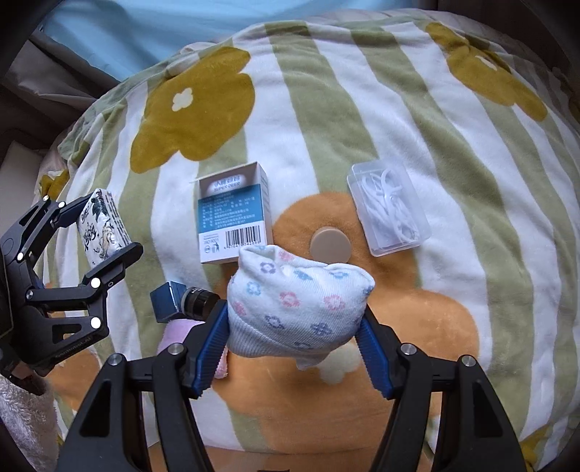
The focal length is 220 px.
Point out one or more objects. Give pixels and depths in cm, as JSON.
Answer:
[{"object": "black lens", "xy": [186, 299], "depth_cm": 21.7}, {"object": "bundled white sock", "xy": [298, 299], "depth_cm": 9.6}]

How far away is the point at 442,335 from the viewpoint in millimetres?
161

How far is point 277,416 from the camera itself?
0.613ft

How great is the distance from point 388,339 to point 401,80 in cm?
35.3

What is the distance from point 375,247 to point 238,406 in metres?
0.23

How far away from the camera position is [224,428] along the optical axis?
19.5 centimetres

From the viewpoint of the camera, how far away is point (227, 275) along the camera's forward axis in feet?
0.80

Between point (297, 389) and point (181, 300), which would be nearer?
point (297, 389)

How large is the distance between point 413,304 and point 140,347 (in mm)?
363

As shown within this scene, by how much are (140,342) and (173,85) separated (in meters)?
0.49

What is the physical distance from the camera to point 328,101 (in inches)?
9.80

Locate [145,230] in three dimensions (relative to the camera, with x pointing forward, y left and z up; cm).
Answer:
(28.1, 21.5, 2.6)

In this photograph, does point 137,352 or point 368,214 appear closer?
point 368,214

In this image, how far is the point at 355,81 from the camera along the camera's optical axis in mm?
253

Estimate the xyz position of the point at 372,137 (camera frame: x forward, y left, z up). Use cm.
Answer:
(23.0, -9.8, 13.2)

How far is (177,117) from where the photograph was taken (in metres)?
0.31

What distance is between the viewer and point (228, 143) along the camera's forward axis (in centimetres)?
27.2

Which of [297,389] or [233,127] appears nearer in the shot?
[297,389]
